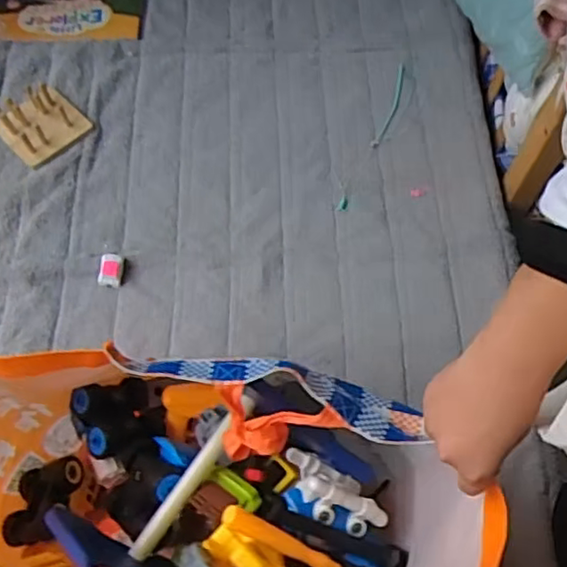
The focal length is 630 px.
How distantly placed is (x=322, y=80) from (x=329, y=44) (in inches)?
3.22

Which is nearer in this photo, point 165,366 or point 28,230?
point 165,366

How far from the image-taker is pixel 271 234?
2.883ft

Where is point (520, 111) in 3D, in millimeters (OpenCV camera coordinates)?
(319, -232, 845)

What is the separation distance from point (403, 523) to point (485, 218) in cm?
44.6

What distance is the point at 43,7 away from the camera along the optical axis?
104.9 cm

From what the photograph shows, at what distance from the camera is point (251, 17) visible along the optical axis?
3.491 ft

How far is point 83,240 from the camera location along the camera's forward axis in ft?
2.88

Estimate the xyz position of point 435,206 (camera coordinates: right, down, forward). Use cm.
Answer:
(21.6, -10.9, 89.2)

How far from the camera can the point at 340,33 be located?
3.431 ft

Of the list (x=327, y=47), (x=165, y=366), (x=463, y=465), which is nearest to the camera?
(x=463, y=465)

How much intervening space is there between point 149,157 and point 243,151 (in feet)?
0.46

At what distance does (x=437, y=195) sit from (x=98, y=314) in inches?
19.67

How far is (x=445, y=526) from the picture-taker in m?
0.57

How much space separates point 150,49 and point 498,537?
0.88 meters

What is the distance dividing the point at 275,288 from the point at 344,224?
0.459 ft

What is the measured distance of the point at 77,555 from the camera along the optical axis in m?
0.51

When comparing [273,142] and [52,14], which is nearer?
[273,142]

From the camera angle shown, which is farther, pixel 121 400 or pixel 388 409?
pixel 121 400

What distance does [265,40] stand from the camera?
3.381 feet

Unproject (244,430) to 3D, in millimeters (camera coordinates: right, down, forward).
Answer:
(-33, 123, 527)

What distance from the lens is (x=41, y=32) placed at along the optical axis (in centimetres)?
102.3

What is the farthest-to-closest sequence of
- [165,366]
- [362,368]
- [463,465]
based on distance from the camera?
[362,368], [165,366], [463,465]
